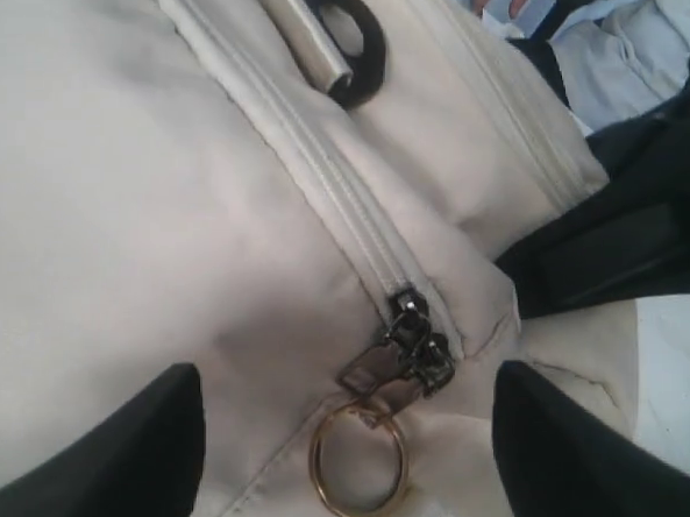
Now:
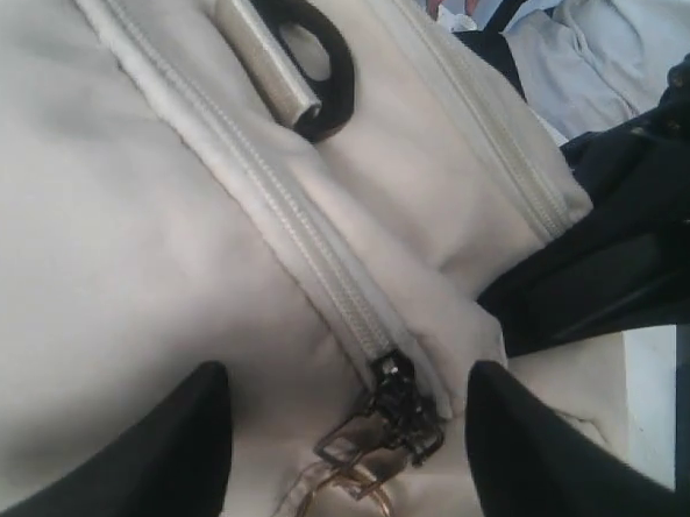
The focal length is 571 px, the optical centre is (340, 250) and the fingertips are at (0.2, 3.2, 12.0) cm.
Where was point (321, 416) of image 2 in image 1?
[341, 350]
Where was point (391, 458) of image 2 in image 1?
[405, 390]
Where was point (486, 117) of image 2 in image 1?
[509, 95]
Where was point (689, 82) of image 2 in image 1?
out of view
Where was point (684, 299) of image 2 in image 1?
out of view
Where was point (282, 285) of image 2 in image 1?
[310, 225]
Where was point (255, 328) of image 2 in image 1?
[284, 262]
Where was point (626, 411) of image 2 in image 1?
[637, 378]
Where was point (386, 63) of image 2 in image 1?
[417, 45]
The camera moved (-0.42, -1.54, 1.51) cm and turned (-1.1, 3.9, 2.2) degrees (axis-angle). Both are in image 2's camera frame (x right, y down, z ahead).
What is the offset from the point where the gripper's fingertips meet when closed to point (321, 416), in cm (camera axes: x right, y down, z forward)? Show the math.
Match in image 1: (341, 350)
Lens distortion: small
With the camera's turn undone = (341, 350) rotated by (1.1, -3.9, -2.2) degrees = (306, 340)
Shift in y = 340 - 416 = -76 px
Pixels from centre = 340 - 250 = 90 px
Depth = (focal length · move down - pixels from centre · move ahead) / shift = (571 · (-1.54) - 90 · 1.51) / (-76) = (-879.34 - 135.9) / (-76) = -1015.24 / (-76) = 13.4 cm
Right of the camera = (x - centre x) · depth / focal length = (321 - 340) · 13.4 / 571 = -0.4 cm
Down from the camera = (y - centre y) · depth / focal length = (416 - 250) · 13.4 / 571 = 3.9 cm
Offset = (right, down, depth) - fingertips = (-0.4, 3.9, 13.4) - (0.2, 3.2, 12.0) = (-0.6, 0.7, 1.4) cm
Between the fingers? maybe
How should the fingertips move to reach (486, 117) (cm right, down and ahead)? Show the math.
Match in image 1: (509, 95)
Lens distortion: small
With the camera's turn undone = (509, 95) rotated by (1.1, -3.9, -2.2) degrees = (462, 80)
Shift in y = 80 - 117 = -37 px
Pixels from centre = 80 - 250 = -170 px
Depth = (focal length · move down - pixels from centre · move ahead) / shift = (571 · (-1.54) - (-170) · 1.51) / (-37) = (-879.34 - (-256.7)) / (-37) = -622.64 / (-37) = 16.8 cm
Right of the camera = (x - centre x) · depth / focal length = (486 - 340) · 16.8 / 571 = 4.3 cm
Down from the camera = (y - centre y) · depth / focal length = (117 - 250) · 16.8 / 571 = -3.9 cm
Offset = (right, down, depth) - fingertips = (4.3, -3.9, 16.8) - (0.2, 3.2, 12.0) = (4.1, -7.1, 4.8) cm
Between the fingers? no
